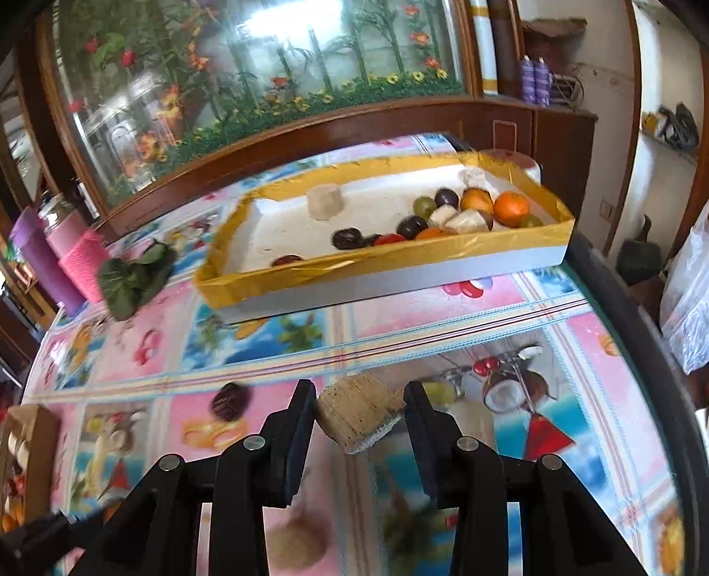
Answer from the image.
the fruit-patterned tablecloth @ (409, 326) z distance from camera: 7.4 in
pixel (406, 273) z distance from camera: 7.6 in
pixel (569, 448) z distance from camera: 4.1 in
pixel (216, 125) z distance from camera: 39.4 in
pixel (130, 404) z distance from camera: 7.1 in
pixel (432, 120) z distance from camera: 39.6 in
